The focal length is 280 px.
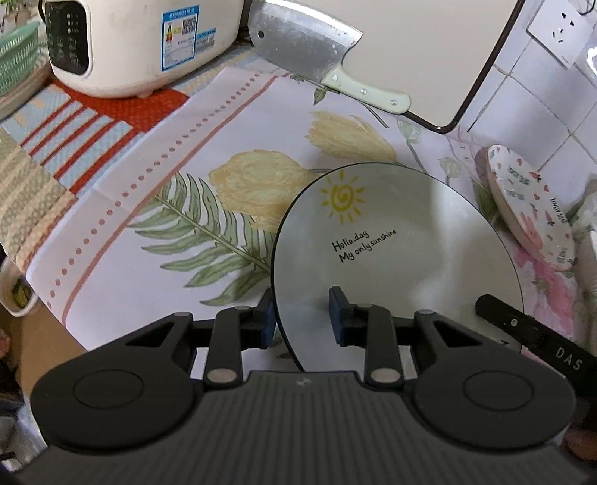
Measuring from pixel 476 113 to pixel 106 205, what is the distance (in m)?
0.475

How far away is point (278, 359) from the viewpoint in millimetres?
154

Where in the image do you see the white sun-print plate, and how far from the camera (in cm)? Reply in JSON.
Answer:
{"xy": [396, 257], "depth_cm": 19.0}

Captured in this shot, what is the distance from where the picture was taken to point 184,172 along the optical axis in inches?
8.24

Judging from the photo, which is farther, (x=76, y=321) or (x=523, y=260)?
(x=523, y=260)

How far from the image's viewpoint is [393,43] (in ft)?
0.906

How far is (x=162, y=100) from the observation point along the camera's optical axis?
0.251 metres

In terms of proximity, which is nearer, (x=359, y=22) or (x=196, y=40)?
(x=196, y=40)

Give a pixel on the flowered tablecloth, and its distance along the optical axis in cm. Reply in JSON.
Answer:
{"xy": [194, 157], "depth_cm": 21.9}

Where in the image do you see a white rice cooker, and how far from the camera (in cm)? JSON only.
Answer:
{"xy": [134, 41], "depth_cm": 17.7}

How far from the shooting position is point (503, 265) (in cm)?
17.9

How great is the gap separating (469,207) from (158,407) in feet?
0.785

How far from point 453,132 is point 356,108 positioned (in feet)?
0.524

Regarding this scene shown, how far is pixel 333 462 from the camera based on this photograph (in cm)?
3.6

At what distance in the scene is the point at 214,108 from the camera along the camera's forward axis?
0.836 feet

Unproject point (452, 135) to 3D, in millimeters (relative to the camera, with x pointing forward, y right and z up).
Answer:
(339, 216, 134)

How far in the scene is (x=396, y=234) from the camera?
7.75 inches

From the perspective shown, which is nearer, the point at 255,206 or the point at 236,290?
the point at 236,290

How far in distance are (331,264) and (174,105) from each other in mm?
227

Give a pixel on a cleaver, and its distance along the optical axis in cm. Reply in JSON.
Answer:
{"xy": [317, 56], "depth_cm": 30.9}

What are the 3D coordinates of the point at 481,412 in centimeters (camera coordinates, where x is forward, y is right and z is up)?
(4.1, 3.9, -4.0)
